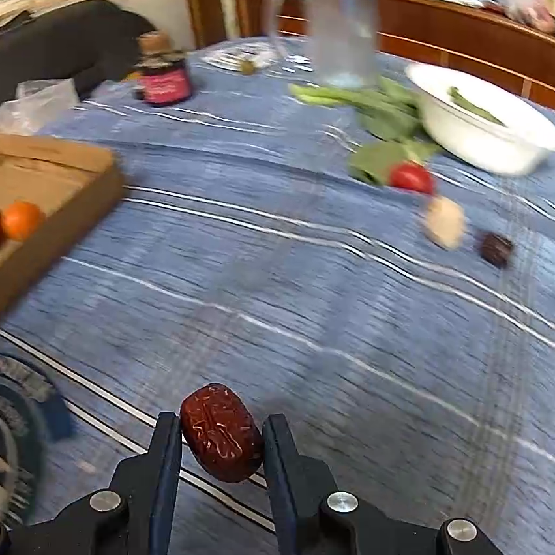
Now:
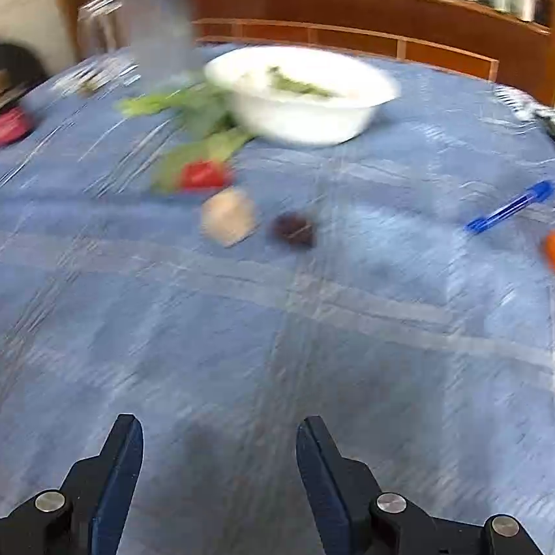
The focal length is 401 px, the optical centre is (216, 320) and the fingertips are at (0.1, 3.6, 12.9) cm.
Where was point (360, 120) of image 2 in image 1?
[533, 157]
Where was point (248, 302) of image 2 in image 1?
[466, 307]
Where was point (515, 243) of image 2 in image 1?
out of view
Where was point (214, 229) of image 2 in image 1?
[433, 230]
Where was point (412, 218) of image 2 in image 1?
out of view
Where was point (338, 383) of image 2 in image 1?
[539, 390]
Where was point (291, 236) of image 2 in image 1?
[494, 252]
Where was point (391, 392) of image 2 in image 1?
out of view
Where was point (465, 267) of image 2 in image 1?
out of view
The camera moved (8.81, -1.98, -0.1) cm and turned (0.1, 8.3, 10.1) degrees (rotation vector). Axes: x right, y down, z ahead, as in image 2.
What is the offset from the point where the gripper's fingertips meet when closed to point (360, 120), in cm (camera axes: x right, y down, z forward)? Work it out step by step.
Same point in image 1: (533, 157)
Lens distortion: too large to triangulate
Depth by eye ≈ 26.7 cm
Right of the camera ≈ 11.1 cm
Down from the camera ≈ -15.4 cm
From the fingertips = (right, down, depth) - fingertips = (11.1, -15.4, 26.7) - (0.1, 3.6, 12.9) = (11.0, -19.0, 13.8) cm
Would closing now pinch that exact spot? no
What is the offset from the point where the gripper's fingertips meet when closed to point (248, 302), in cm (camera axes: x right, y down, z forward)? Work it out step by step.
Same point in image 1: (466, 307)
Lens distortion: too large to triangulate
Depth by eye ≈ 21.1 cm
Right of the camera = (x - centre x) * depth / focal length = (248 - 216) * 21.1 / 401 = 1.7 cm
Down from the camera = (y - centre y) * depth / focal length = (302 - 320) * 21.1 / 401 = -0.9 cm
From the fingertips = (right, down, depth) - fingertips = (1.7, -0.9, 21.1) - (0.1, 3.6, 12.9) = (1.6, -4.5, 8.2) cm
Would closing now pinch that exact spot? no
